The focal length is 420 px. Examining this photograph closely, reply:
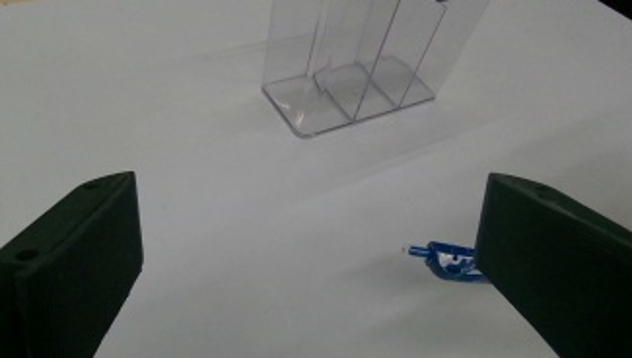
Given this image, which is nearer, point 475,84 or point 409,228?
point 409,228

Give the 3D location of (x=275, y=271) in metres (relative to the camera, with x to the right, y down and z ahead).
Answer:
(-0.021, 0.047, 0.214)

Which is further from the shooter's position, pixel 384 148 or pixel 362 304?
pixel 384 148

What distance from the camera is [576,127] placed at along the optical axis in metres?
0.348

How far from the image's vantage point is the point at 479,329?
0.217m

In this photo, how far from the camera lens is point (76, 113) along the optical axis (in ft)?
0.839

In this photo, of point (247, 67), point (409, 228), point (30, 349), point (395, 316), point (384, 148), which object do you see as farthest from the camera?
point (247, 67)

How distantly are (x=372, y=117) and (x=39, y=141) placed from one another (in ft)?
0.705

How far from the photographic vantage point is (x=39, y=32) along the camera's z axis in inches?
11.78

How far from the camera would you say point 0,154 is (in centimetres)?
22.5

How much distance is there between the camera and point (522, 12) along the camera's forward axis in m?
0.464

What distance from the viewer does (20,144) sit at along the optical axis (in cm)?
23.2

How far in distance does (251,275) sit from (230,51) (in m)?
0.191

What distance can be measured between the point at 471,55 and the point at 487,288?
0.766 feet

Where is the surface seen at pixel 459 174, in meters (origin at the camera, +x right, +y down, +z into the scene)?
(0.094, -0.003, 0.287)

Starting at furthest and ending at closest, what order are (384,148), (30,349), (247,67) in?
1. (247,67)
2. (384,148)
3. (30,349)

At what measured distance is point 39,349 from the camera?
61 millimetres

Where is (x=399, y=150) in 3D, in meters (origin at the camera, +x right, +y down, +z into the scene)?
(0.055, -0.019, 0.290)

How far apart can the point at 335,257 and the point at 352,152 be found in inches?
3.19

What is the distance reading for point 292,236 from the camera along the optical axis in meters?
0.230

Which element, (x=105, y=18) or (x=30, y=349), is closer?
(x=30, y=349)

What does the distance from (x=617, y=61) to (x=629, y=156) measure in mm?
148

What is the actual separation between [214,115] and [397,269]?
0.151 m
